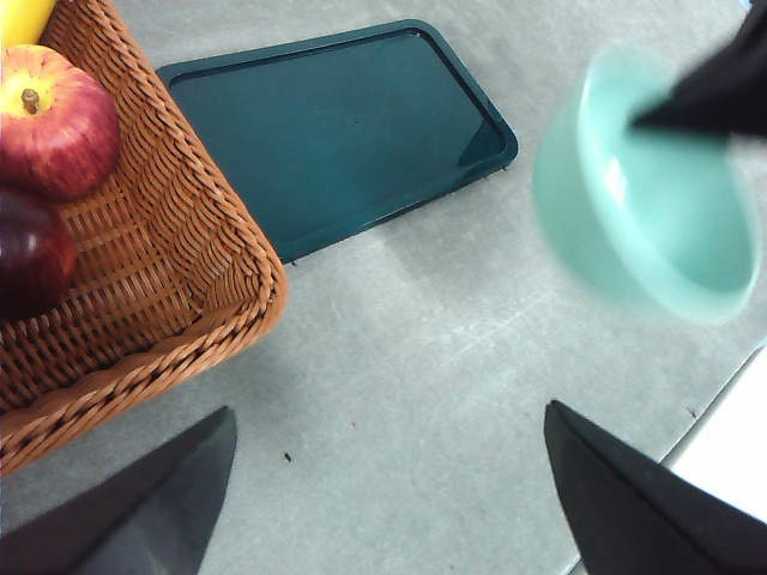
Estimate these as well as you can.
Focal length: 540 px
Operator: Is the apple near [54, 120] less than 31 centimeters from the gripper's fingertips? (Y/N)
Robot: Y.
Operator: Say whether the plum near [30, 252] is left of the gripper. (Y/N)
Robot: Y.
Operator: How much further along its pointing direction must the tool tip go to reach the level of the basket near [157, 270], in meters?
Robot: 0.192 meters.
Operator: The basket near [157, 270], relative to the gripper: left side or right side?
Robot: Left.
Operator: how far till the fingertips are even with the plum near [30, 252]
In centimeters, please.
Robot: 12.5 centimeters.
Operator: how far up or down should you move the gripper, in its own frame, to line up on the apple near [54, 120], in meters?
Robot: Up: 0.055 meters.
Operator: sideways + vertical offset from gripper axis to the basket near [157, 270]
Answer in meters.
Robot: Left: 0.136 meters; down: 0.029 meters.
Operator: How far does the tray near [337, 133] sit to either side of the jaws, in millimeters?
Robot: Left: 43 millimeters.
